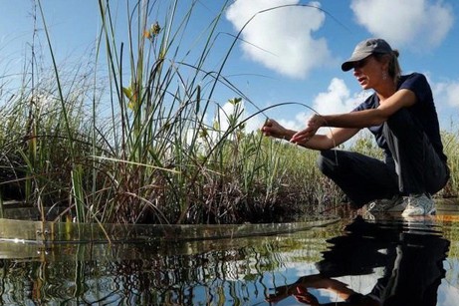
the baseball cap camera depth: 2.77 m.
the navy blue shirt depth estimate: 2.81 m.
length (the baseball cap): 0.24 m.
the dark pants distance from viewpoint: 3.14 m.
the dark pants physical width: 0.36 m.
